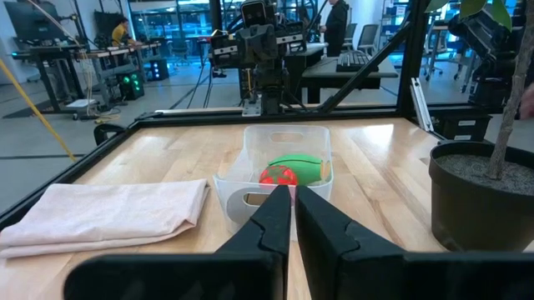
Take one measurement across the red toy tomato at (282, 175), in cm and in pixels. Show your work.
True size ~ 4.9 cm
Opposite edges: (260, 175), (295, 175)
Size in the image = 295 - 260 = 35 px
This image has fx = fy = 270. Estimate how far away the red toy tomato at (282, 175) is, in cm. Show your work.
Distance from the camera = focal length * true size / size in the image = 270 * 4.9 / 35 = 37.8 cm
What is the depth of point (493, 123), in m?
0.76
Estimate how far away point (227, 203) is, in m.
0.30
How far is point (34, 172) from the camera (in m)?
2.19
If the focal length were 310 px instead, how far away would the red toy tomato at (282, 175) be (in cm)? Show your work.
Distance from the camera = focal length * true size / size in the image = 310 * 4.9 / 35 = 43.4 cm
